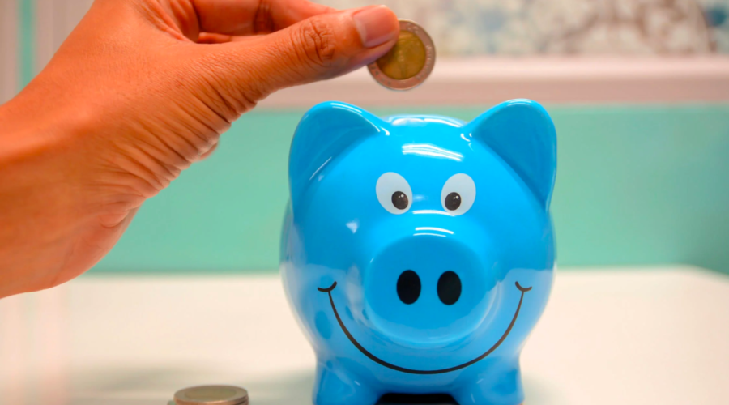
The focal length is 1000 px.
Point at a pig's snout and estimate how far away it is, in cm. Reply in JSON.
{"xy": [428, 290], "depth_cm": 35.3}
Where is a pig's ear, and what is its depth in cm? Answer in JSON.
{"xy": [522, 142], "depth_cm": 37.8}
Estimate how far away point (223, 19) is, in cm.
47.0
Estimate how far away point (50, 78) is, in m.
0.386
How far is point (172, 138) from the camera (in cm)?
39.2
